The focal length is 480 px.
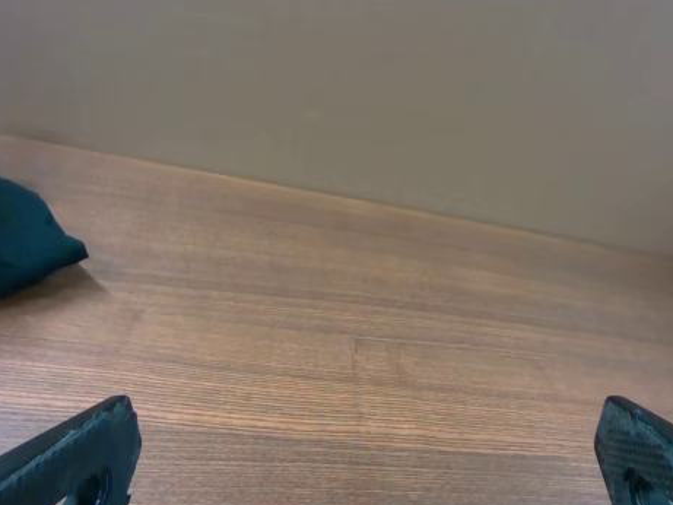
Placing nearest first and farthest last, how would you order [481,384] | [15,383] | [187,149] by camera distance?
[15,383] < [481,384] < [187,149]

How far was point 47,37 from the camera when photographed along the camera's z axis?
0.523 m

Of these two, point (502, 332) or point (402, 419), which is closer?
point (402, 419)

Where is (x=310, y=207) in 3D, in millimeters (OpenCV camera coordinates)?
(-31, -54, 579)

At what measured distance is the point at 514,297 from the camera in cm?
49.9

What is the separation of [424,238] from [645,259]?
0.376 m

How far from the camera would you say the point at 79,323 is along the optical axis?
0.342m

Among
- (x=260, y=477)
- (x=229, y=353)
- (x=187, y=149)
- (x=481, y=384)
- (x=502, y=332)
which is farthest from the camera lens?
(x=187, y=149)

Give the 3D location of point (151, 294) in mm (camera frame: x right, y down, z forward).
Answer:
(-145, 33, 385)

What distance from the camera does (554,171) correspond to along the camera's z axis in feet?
2.034

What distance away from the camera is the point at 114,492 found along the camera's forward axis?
0.295 feet

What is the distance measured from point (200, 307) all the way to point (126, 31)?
332mm

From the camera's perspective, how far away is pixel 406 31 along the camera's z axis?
52.2cm

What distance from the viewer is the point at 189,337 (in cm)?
35.2

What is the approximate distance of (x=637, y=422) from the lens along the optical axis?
0.257ft

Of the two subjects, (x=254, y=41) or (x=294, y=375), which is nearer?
(x=294, y=375)

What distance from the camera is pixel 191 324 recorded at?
0.365 metres

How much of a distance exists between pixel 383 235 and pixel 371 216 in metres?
0.049

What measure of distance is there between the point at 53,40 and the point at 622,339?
0.681m

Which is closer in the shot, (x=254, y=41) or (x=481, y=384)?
(x=481, y=384)

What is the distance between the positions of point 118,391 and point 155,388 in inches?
0.81

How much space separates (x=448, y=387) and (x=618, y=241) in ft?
1.593

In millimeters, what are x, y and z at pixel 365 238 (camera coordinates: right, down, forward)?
(34, -16, 542)
